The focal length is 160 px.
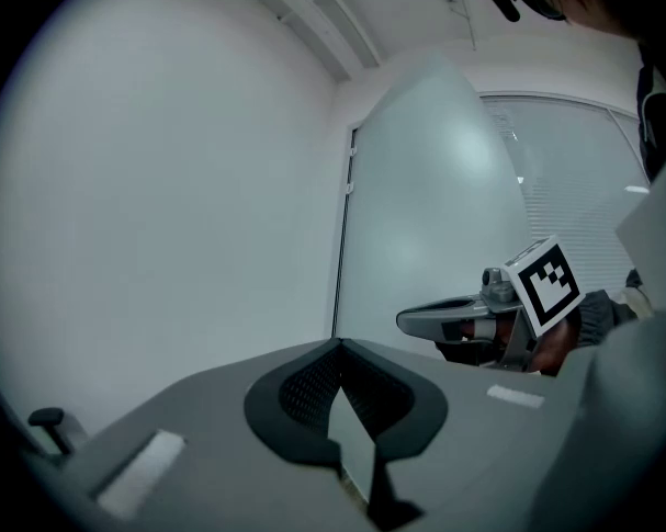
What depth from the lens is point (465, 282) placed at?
0.594m

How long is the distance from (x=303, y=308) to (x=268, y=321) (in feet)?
0.659

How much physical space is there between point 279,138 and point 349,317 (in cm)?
106.6

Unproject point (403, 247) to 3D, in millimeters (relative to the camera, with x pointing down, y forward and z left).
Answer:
(-92, 773, -346)

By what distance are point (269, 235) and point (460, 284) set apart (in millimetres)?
890

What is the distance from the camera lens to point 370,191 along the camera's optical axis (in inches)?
35.78

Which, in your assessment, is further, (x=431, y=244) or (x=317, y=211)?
(x=317, y=211)

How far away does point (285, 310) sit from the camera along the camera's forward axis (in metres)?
0.803

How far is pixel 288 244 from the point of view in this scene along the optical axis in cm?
82.0

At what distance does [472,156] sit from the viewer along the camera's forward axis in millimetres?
588

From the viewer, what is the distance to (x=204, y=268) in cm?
54.0

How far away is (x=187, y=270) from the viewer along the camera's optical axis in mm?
489

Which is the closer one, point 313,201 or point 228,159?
point 228,159

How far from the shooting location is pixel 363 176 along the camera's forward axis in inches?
37.19

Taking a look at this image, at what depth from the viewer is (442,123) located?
68.4 centimetres

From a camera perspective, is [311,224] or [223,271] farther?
[311,224]

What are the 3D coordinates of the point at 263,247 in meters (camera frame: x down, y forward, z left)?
(-0.085, 0.730, 0.318)

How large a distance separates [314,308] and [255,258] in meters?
0.424

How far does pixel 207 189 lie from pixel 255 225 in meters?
0.249

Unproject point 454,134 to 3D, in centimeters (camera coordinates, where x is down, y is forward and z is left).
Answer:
(-73.6, 63.9, -67.3)

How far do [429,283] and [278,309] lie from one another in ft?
2.370
